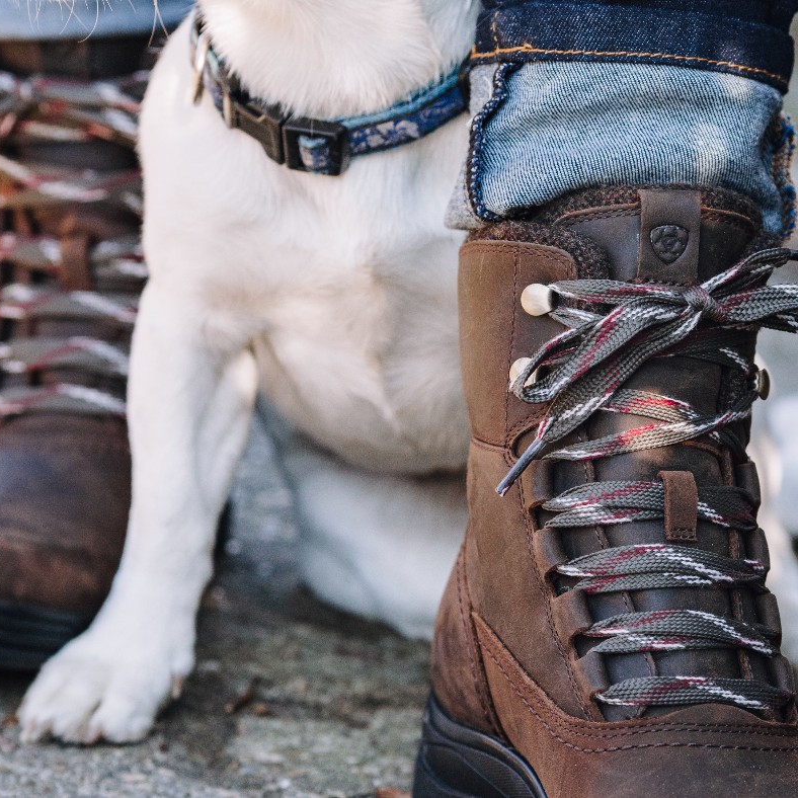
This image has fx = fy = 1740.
What is the longest measurement of the boot tongue located at (698, 383)?
Answer: approximately 22.0 centimeters
how wide would u say the brown leather boot located at (617, 511) is
Answer: approximately 12.0 centimeters
How long is the rolled jean cuff located at (619, 138) in reality?
Answer: approximately 13.8 centimeters
Say how far the rolled jean cuff located at (619, 138) is from the boot tongue located at (698, 383).
Answer: approximately 10.9 centimeters
Depth estimate for the brown leather boot located at (617, 511), please.
Answer: approximately 72.8 centimeters
